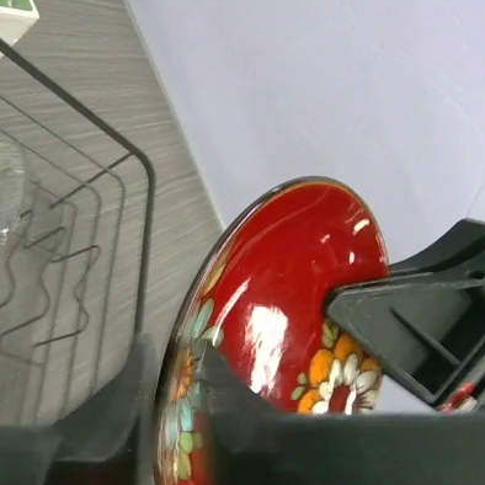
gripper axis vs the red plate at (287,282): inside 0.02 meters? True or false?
false
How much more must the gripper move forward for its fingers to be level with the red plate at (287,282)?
0.048 meters
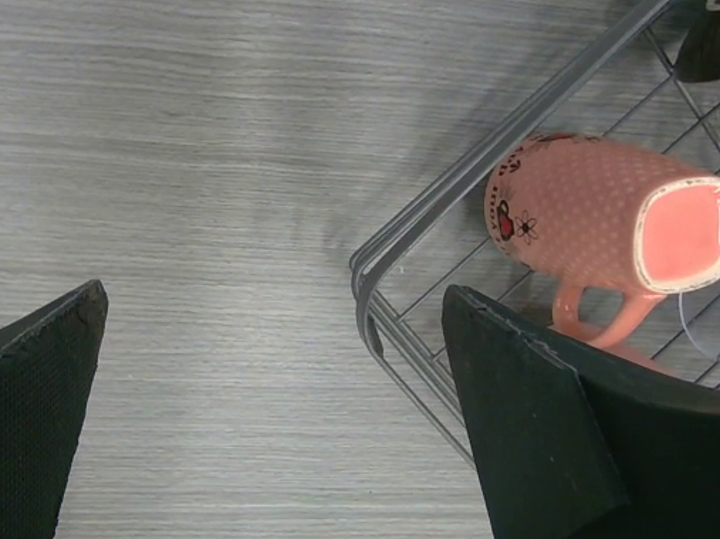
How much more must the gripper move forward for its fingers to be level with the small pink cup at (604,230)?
0.051 meters
